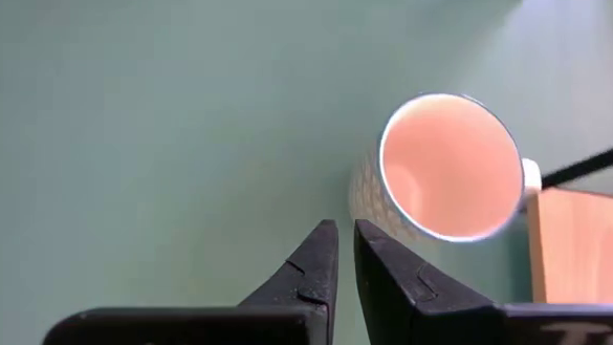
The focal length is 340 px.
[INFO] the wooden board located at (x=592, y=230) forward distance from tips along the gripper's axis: 13.2 centimeters
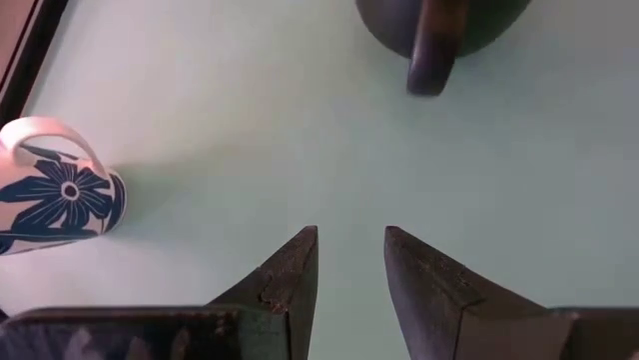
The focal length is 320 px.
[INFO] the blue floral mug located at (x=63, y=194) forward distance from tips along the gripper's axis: 12.2 centimeters
